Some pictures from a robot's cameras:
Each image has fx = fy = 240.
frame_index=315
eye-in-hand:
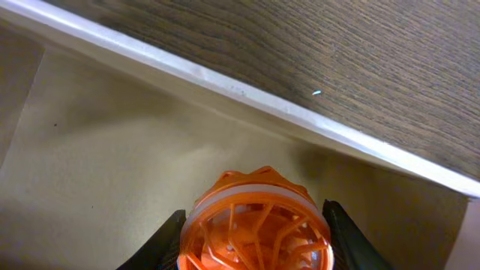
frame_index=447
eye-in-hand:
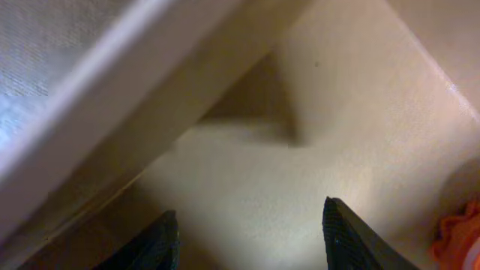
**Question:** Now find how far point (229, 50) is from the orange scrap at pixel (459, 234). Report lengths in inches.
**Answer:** 6.0 in

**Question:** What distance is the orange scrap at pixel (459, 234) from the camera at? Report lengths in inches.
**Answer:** 5.0 in

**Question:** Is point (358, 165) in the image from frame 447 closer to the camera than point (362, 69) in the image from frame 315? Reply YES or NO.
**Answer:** YES

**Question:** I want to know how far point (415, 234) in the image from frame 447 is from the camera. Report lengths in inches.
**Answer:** 5.1 in

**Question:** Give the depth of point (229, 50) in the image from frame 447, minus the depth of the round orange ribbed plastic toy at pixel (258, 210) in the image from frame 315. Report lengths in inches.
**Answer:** 1.6 in

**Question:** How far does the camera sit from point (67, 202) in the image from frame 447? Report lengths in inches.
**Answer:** 5.2 in

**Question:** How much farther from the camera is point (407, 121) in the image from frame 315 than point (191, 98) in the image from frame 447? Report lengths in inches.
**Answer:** 1.6 in

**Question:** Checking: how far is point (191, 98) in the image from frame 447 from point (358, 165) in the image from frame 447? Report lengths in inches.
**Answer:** 3.7 in

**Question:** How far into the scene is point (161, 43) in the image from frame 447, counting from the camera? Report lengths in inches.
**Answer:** 4.7 in

